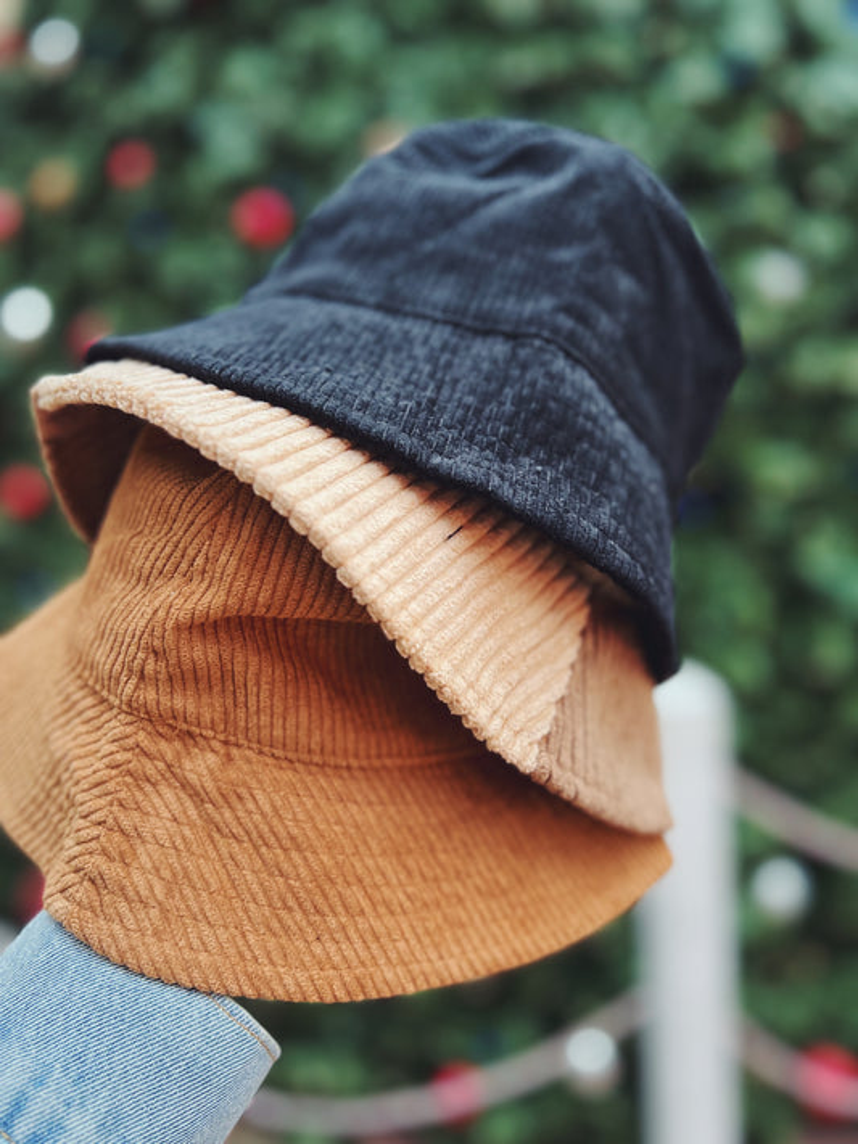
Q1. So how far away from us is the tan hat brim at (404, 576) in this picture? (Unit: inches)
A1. approximately 22.2 in

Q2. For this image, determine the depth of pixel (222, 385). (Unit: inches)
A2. approximately 23.2 in

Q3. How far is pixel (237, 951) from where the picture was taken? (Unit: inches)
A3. approximately 22.7 in

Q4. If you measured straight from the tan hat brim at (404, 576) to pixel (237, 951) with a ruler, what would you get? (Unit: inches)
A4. approximately 7.1 in

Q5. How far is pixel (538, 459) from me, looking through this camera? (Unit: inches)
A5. approximately 23.8 in

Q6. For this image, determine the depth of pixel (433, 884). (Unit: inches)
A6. approximately 24.7 in

